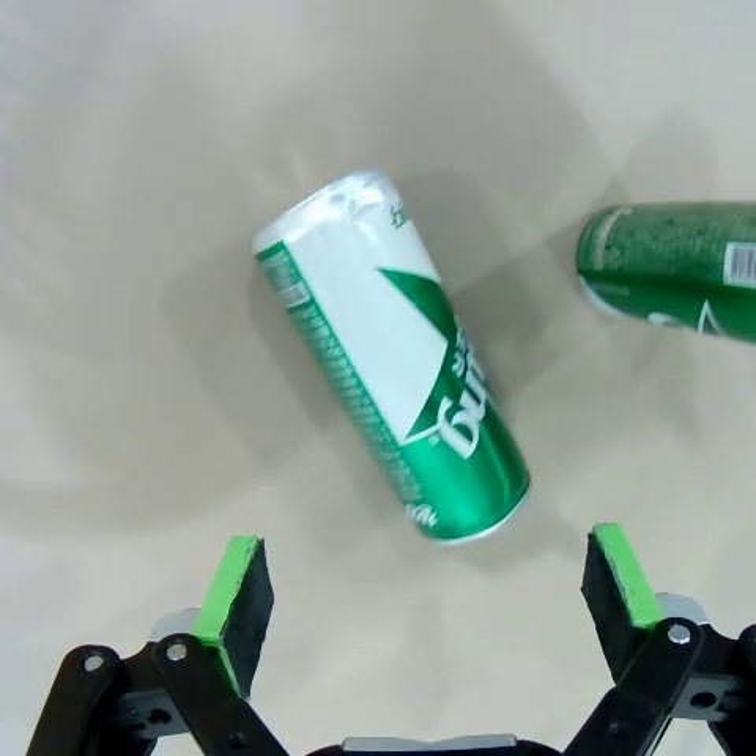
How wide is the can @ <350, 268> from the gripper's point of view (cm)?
4.7
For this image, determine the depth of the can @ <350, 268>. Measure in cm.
17.0
